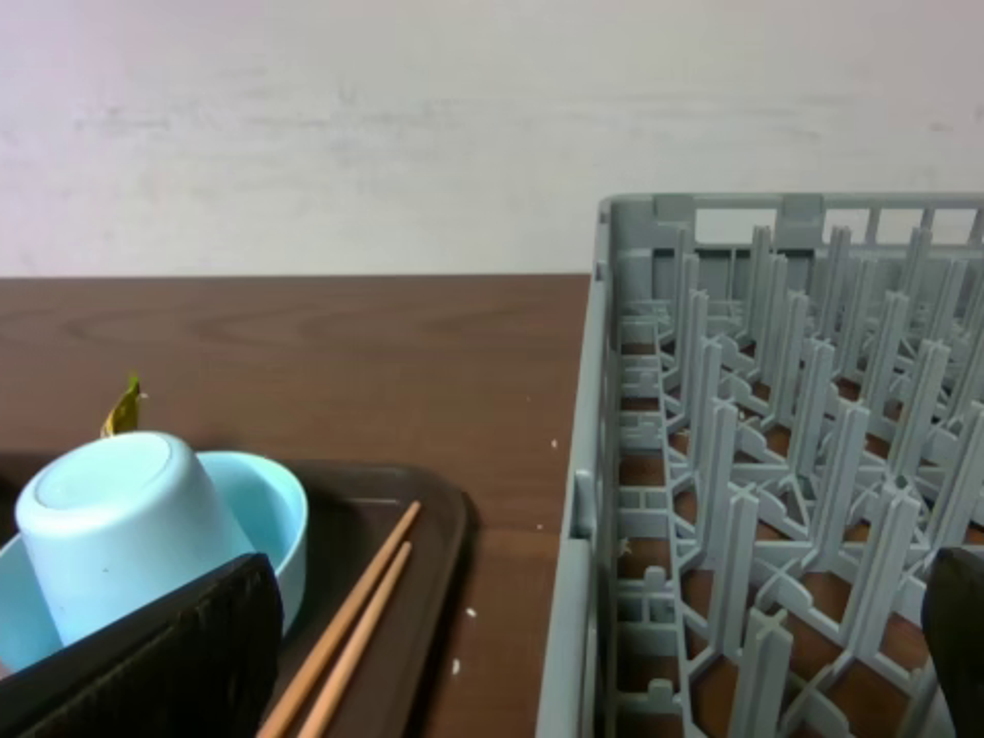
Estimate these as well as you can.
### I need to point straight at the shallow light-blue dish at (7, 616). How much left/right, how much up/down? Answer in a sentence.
Move 8.6 inches to the left and 4.6 inches down to align with the shallow light-blue dish at (7, 616).

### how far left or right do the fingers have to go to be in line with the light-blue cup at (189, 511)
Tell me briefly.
It's 5.9 inches to the left.

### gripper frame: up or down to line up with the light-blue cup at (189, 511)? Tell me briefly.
Go down.

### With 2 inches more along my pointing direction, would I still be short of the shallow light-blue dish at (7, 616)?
yep

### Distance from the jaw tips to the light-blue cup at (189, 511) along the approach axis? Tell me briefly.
About 5.1 inches.

